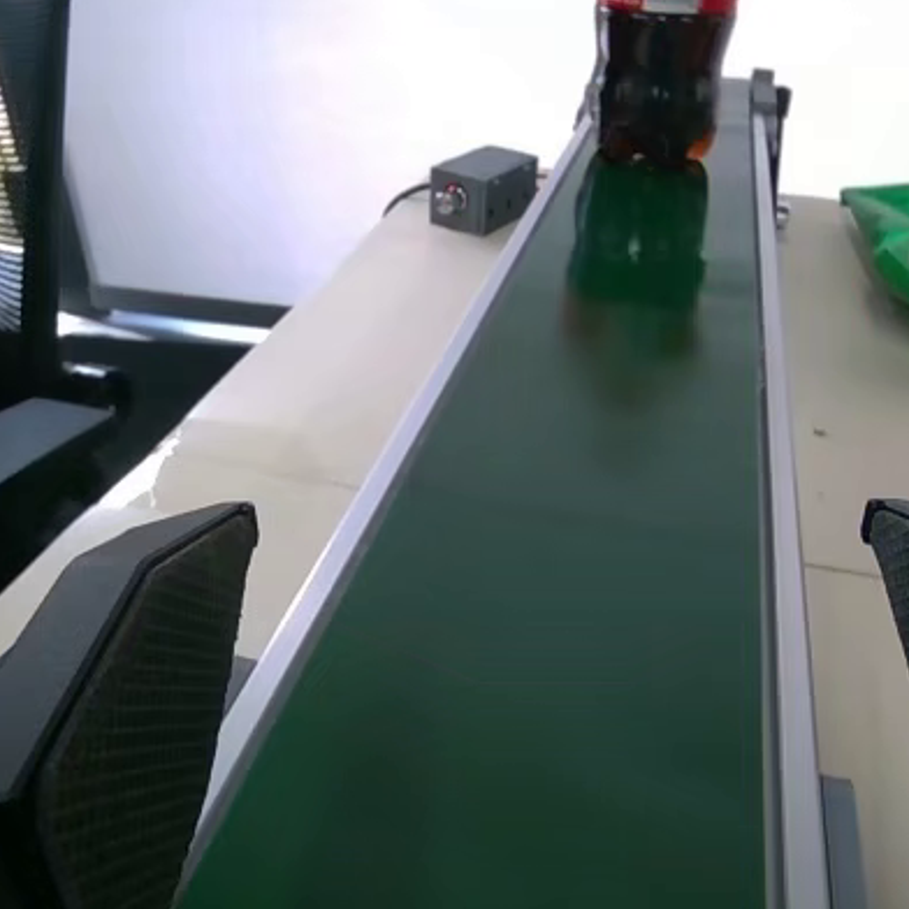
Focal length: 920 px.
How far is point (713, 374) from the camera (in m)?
0.247
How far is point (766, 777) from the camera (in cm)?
13.8
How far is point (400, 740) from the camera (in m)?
0.143
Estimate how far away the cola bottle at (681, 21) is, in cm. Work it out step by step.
True size ≈ 5.6 cm
Endpoints: (596, 13), (732, 26)
Apparent size = sqrt((732 - 596)^2 + (26 - 13)^2) = 137 px
Distance from the camera = focal length * true size / apparent size = 920 * 5.6 / 137 = 37.6 cm
